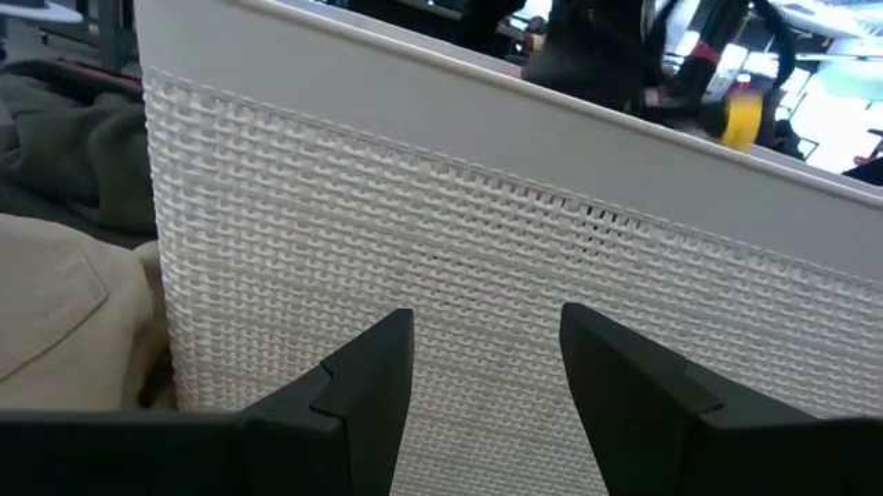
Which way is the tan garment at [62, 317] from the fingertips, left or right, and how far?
Left: 12.8 centimeters.
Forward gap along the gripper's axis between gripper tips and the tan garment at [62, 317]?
About 2.4 centimeters.
